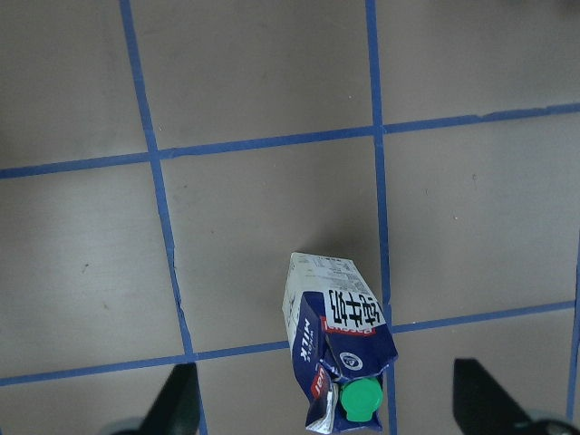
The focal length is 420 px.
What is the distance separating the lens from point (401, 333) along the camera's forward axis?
51.2 cm

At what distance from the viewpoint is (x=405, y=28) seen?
42.7 centimetres

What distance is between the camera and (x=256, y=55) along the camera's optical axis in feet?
1.389

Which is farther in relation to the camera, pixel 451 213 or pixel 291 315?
pixel 451 213

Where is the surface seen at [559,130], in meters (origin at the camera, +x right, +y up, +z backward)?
(0.296, 0.096, -0.464)

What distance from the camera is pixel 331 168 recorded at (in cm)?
45.6

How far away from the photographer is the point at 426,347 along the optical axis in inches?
20.42

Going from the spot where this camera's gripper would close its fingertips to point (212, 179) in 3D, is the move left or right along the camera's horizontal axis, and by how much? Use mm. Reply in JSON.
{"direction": "left", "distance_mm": 96}

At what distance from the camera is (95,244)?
45.8 cm

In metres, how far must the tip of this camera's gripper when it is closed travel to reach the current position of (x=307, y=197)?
0.312

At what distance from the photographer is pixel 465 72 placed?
44.2cm

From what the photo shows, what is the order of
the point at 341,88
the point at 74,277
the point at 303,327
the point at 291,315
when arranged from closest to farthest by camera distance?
the point at 303,327 → the point at 291,315 → the point at 341,88 → the point at 74,277

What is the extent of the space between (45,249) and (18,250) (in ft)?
0.094

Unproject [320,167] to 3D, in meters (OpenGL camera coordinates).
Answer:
(0.031, 0.054, -0.455)

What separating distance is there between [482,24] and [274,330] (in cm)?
40.1

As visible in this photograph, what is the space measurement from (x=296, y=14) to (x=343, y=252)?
25.5cm

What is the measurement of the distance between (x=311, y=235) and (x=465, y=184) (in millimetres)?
181

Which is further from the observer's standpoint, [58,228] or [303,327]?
[58,228]

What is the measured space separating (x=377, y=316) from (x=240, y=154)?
8.49 inches

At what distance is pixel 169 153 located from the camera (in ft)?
1.444

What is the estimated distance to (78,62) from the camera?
0.413 metres

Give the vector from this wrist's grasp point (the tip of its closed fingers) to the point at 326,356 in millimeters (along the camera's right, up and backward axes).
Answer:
(13, -40, -137)

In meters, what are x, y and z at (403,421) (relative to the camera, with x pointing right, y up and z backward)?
(0.144, -0.264, -0.544)

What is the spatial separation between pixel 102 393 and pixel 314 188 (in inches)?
13.83

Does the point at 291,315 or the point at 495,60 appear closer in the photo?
the point at 291,315

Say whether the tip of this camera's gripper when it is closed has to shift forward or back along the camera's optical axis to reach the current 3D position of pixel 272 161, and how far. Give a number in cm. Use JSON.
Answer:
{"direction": "forward", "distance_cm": 29.0}

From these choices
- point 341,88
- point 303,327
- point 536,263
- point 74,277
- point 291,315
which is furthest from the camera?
point 536,263
